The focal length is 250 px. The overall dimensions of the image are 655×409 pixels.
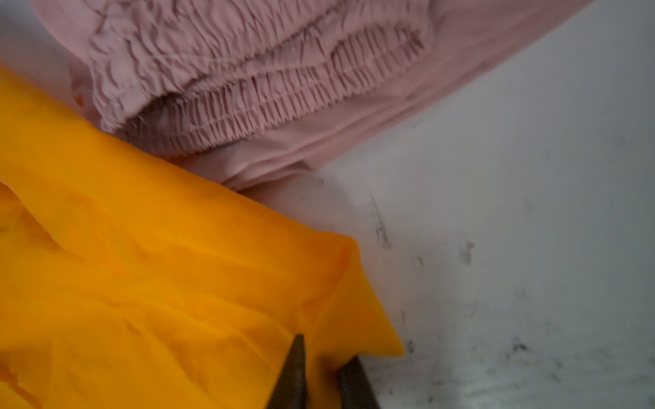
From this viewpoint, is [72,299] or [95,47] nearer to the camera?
[95,47]

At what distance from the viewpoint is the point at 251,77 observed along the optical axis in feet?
0.31

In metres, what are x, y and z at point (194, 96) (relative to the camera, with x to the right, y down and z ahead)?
(-0.055, -0.042, 0.100)

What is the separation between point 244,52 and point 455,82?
0.263 ft

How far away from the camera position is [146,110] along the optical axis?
10.4 centimetres

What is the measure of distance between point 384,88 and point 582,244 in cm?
8.6

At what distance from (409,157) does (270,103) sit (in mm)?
60

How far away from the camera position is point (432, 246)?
0.321 feet

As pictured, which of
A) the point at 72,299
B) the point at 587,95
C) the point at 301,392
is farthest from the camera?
the point at 72,299

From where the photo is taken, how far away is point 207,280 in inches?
4.23

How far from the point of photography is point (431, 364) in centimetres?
9.5

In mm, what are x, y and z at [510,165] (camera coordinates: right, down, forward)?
(68, -14, 93)

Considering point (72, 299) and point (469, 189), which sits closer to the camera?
point (469, 189)

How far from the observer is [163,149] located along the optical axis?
4.15 inches

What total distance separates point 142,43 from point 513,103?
13.9cm

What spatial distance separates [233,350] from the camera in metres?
0.11

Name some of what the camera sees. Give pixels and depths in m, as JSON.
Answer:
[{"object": "pink shorts", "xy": [275, 83], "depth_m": 0.097}]

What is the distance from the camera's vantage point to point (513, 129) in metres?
0.09
